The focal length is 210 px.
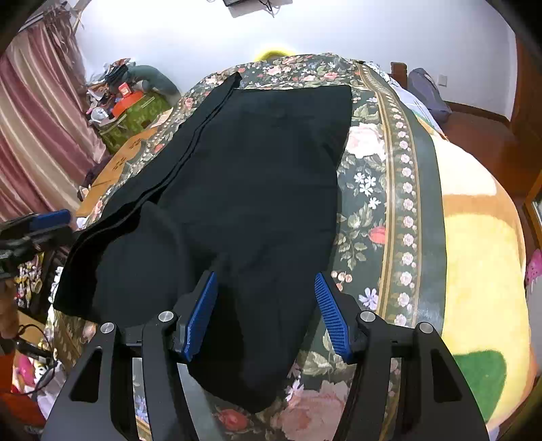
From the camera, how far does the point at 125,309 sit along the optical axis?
0.13 m

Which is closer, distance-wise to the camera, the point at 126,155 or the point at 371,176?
the point at 371,176

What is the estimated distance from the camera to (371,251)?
0.17 meters

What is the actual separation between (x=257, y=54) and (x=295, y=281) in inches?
61.83

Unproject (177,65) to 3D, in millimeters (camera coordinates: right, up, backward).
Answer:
(-698, 1271, -1209)

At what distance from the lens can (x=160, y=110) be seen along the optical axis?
1430 millimetres

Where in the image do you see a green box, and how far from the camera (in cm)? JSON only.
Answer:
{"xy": [135, 115], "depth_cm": 120.2}

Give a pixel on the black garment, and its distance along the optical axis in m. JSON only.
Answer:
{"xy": [257, 189], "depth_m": 0.179}

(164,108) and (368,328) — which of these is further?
(164,108)

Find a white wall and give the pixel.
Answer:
(338, 30)

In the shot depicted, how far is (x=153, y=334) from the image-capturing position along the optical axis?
0.06 meters

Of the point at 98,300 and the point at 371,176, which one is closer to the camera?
the point at 98,300

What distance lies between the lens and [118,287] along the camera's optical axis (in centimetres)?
14.6

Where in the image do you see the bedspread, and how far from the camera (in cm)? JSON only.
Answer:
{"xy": [372, 189], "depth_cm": 19.0}

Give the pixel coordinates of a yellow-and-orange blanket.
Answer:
(480,257)

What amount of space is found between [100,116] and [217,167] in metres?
1.98

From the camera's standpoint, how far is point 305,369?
4.71 inches

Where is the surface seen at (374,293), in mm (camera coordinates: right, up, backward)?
(89, -56, -148)

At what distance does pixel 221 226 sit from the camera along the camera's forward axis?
16.2 centimetres

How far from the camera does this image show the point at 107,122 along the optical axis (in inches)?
47.39

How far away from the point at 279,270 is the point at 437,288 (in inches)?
5.45

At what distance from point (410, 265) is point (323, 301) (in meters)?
0.11
